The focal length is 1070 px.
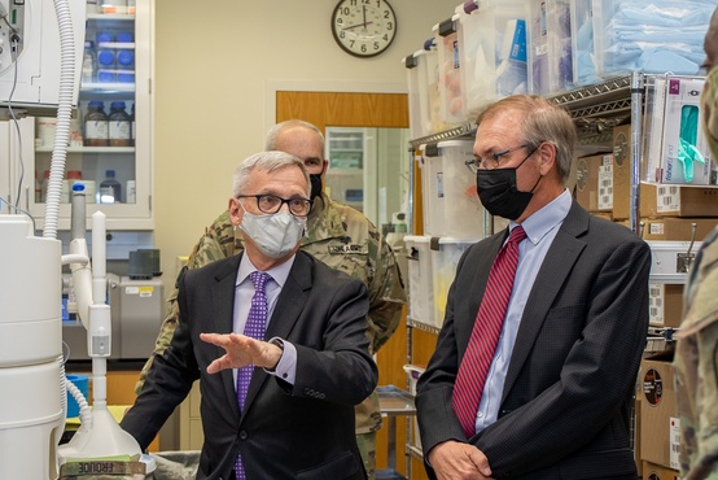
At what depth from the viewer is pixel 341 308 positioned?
2.24 metres

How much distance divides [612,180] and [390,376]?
302 cm

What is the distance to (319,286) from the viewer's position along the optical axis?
7.43 ft

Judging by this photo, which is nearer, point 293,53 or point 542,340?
point 542,340

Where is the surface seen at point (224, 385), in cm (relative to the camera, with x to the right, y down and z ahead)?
(-28, 30, 219)

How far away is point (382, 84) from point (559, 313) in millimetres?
4016

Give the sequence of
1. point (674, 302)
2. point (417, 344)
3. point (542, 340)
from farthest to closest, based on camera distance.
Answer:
point (417, 344) → point (674, 302) → point (542, 340)

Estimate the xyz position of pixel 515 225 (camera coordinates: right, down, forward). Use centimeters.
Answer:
(34, -3, 234)

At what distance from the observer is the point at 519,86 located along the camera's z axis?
3.10 meters

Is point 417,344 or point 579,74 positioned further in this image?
point 417,344

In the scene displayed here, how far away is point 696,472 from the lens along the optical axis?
117 centimetres

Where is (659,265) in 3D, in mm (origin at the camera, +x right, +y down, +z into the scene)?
(719, 61, 2564)

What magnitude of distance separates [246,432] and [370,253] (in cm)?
121

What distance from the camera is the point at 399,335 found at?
580cm

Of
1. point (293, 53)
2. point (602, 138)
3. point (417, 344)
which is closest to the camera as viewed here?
point (602, 138)

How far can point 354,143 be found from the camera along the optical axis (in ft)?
19.8

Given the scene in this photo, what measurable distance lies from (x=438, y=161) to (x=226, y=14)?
2.63 meters

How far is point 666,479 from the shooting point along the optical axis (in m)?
2.62

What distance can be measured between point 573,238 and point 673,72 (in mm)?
614

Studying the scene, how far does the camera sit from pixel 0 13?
7.21 ft

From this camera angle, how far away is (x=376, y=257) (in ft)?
10.9

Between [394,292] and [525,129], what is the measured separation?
4.03 ft

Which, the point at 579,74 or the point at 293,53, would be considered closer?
the point at 579,74
